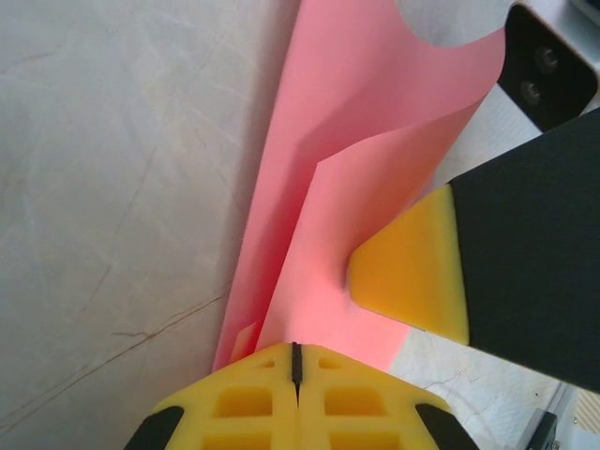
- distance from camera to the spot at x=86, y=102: 6 centimeters
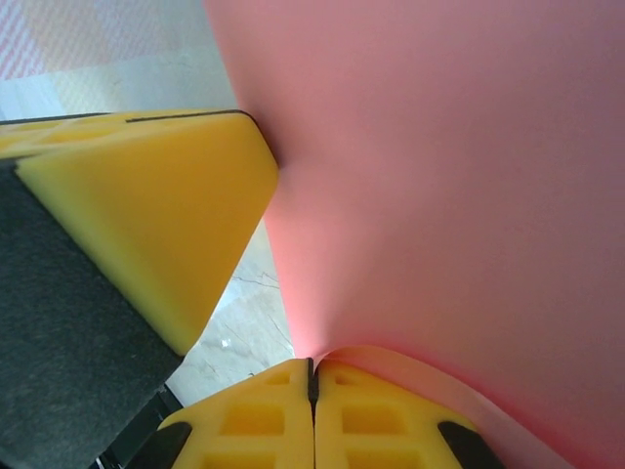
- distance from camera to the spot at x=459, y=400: 7 centimeters
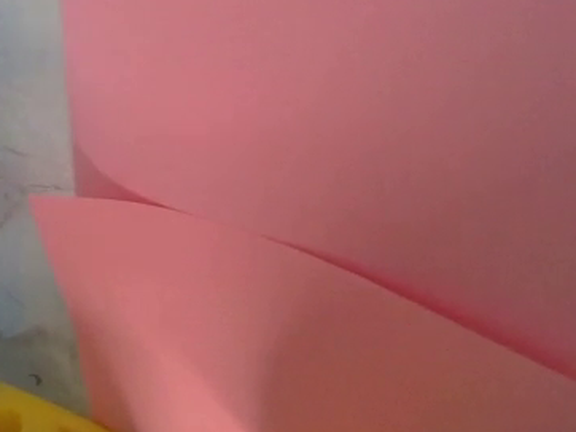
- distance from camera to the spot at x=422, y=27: 7 centimeters
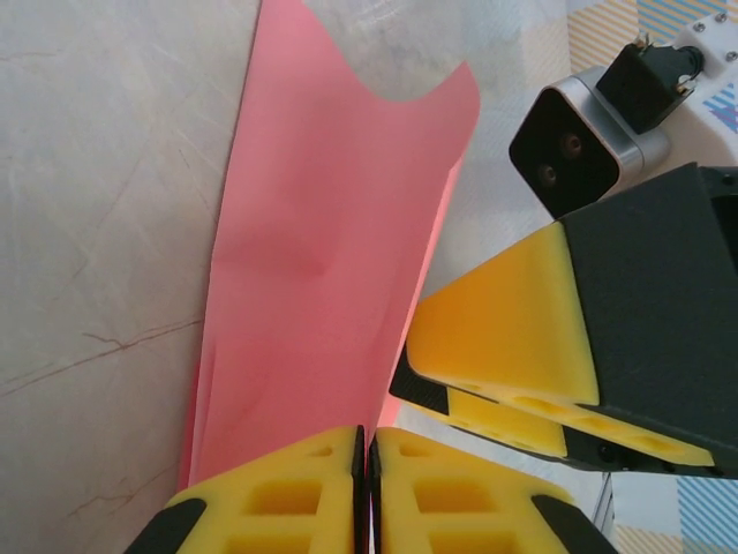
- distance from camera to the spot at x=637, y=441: 9 centimeters
